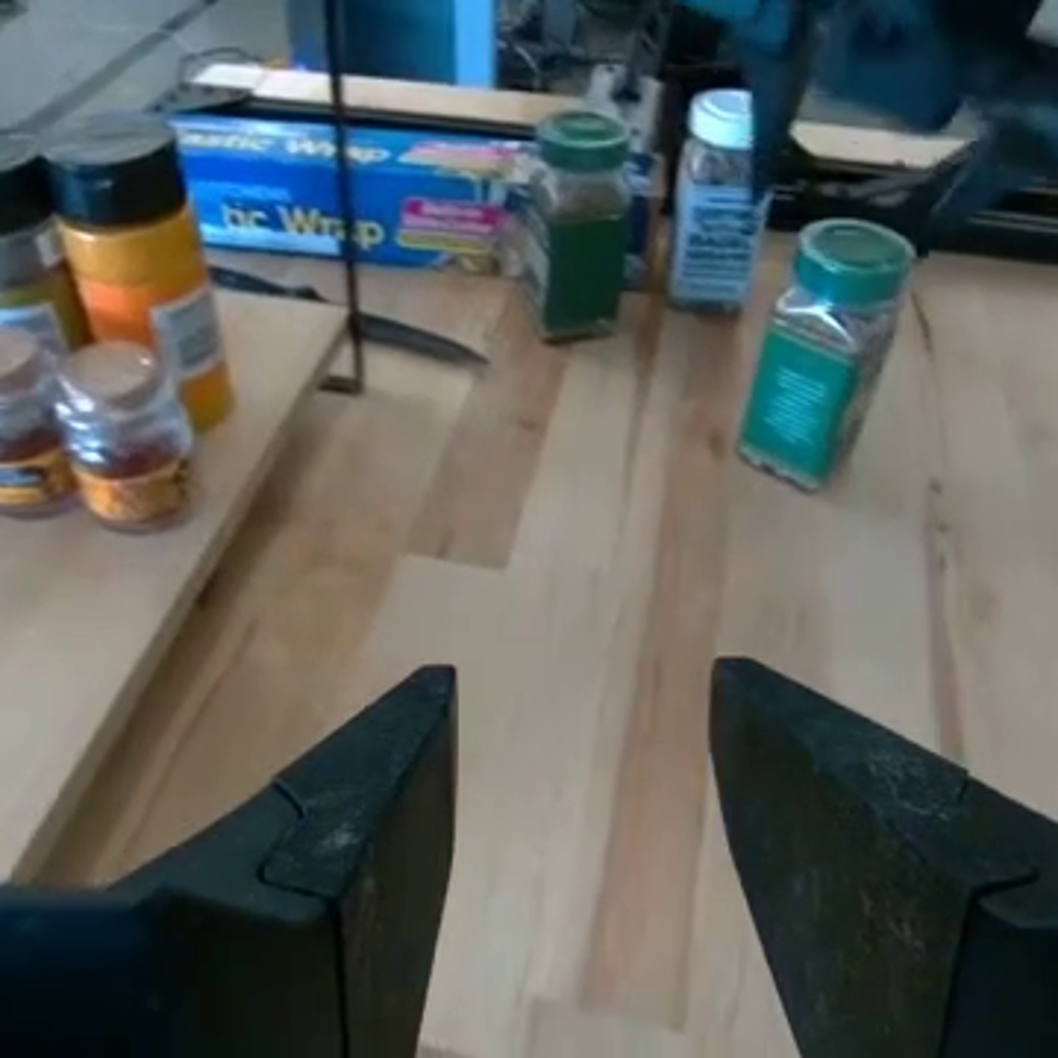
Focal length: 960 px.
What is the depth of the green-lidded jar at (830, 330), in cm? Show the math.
True span ≈ 11.0 cm
Endpoints: (782, 475), (866, 224)
Span in pixels = √((866 - 782)² + (475 - 224)²) = 265 px
Depth = focal length · true span / span in pixels = 960 · 11.0 / 265 = 39.8 cm
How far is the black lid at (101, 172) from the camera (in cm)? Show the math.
True span ≈ 4.1 cm
Endpoints: (50, 183), (177, 158)
Span in pixels = √((177 - 50)² + (183 - 158)²) = 129 px
Depth = focal length · true span / span in pixels = 960 · 4.1 / 129 = 30.5 cm
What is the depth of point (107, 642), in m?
0.30
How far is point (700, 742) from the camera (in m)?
0.34
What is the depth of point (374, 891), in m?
0.06
